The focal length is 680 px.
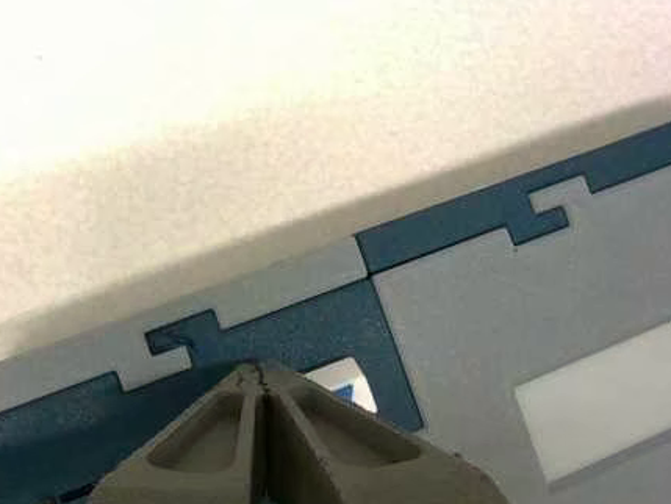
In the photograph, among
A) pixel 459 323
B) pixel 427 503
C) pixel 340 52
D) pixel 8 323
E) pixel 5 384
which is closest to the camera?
pixel 427 503

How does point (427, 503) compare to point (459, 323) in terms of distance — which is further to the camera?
point (459, 323)

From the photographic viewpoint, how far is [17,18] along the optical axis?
22.4 cm

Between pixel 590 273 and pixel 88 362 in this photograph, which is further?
pixel 590 273

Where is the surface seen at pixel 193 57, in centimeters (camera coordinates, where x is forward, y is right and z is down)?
(24.2, -5.1, -7.0)

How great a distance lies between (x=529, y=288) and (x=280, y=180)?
0.104 metres

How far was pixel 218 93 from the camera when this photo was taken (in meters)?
0.243

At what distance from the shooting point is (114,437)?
139 millimetres

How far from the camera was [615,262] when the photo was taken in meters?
0.181

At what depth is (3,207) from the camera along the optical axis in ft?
0.706

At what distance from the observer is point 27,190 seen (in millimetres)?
218

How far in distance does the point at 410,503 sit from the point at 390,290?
0.085 m

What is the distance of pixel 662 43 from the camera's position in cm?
30.3

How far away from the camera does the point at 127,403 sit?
0.461 ft

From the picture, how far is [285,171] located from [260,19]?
5.7cm

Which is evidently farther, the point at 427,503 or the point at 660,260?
the point at 660,260

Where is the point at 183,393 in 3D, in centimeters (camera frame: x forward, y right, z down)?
(14.5, -3.3, 3.1)

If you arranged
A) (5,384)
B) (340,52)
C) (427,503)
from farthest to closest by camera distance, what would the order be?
(340,52) → (5,384) → (427,503)

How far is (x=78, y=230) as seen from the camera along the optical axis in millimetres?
222

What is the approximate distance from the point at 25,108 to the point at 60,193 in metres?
0.032

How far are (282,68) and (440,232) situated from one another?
114 millimetres

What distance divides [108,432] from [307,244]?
4.81 inches

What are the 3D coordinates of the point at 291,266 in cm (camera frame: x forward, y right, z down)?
(15.6, -1.0, 0.3)
